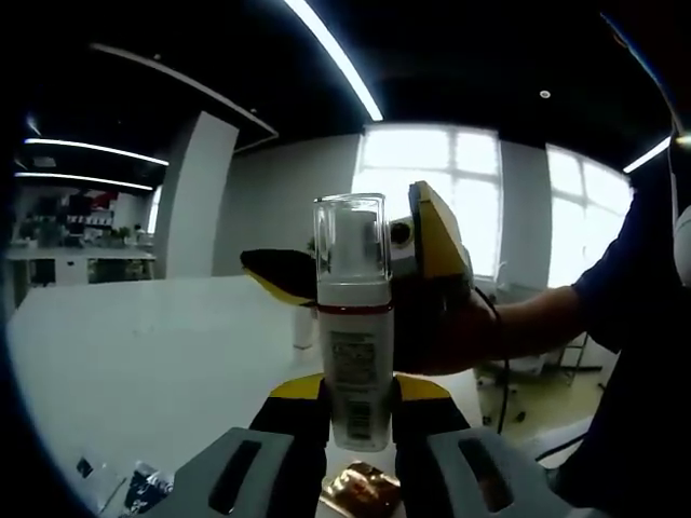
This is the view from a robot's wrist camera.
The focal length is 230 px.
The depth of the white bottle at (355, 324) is 8 cm.
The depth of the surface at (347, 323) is 8 cm.
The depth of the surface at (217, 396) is 22 cm.
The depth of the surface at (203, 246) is 238 cm.
